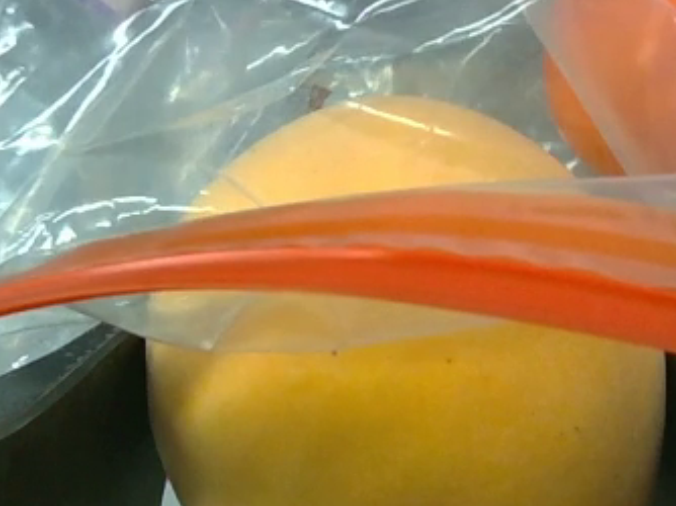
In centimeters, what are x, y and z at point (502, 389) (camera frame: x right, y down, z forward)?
(2.1, 1.7, 9.9)

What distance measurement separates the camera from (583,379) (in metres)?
0.10

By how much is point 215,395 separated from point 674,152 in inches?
5.69

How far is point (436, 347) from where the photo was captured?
100 mm

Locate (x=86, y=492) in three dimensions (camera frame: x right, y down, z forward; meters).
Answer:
(-0.032, 0.031, 0.106)

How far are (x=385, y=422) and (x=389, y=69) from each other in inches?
6.38

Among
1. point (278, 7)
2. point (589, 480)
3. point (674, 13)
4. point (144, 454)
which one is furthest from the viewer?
point (278, 7)

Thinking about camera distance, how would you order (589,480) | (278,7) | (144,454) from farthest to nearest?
(278,7) → (144,454) → (589,480)

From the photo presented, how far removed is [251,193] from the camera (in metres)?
0.11

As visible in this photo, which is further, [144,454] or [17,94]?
[17,94]

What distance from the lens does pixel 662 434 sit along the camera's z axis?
10.9 cm

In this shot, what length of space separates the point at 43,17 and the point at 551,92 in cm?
16.6

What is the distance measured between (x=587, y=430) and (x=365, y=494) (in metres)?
0.03

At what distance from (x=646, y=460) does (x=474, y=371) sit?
28mm

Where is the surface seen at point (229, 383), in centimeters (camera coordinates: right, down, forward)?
(-1.4, 1.7, 10.7)

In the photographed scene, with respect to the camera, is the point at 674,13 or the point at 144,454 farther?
the point at 674,13

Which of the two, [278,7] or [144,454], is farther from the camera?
[278,7]

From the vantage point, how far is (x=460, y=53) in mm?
234

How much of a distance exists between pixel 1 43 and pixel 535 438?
23.9 centimetres

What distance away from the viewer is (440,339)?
0.328 feet

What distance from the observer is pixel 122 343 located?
11.9cm

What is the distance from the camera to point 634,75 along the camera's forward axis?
19.8 centimetres

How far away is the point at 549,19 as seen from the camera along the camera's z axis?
0.705 feet
